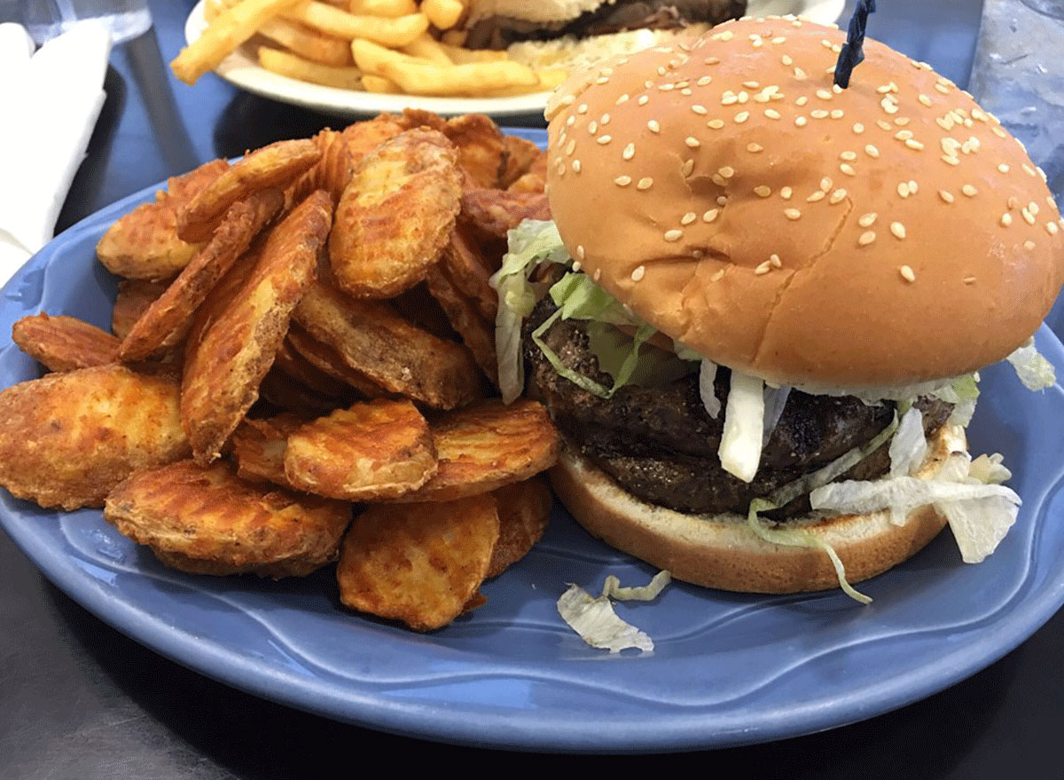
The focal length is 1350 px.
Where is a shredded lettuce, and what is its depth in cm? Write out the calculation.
Pixel: (520, 295)
Endpoints: (504, 398), (537, 222)
Size in the image = sqrt((537 - 504)**2 + (398 - 222)**2) = 179 px
Real size ~ 5.2 cm
Distance = focal length * real size / size in the image = 1350 * 5.2 / 179 = 39.2 cm
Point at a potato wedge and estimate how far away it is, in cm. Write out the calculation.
Pixel: (251, 330)
Endpoints: (193, 456), (324, 192)
Size in the image = sqrt((324 - 193)**2 + (456 - 192)**2) = 295 px
Real size ~ 7.2 cm
Distance = focal length * real size / size in the image = 1350 * 7.2 / 295 = 32.9 cm
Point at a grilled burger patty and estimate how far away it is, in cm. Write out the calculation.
Pixel: (690, 438)
Endpoints: (530, 393), (929, 435)
Size in the image = sqrt((929 - 530)**2 + (435 - 393)**2) = 401 px
Real size ~ 10.7 cm
Distance = focal length * real size / size in the image = 1350 * 10.7 / 401 = 36.0 cm
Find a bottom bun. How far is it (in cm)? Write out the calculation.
Pixel: (735, 537)
Endpoints: (569, 511), (933, 537)
Size in the image = sqrt((933 - 569)**2 + (537 - 511)**2) = 365 px
Real size ~ 9.8 cm
Distance = focal length * real size / size in the image = 1350 * 9.8 / 365 = 36.2 cm
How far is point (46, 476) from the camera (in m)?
0.34
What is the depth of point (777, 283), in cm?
32.1
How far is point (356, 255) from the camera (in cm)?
34.8
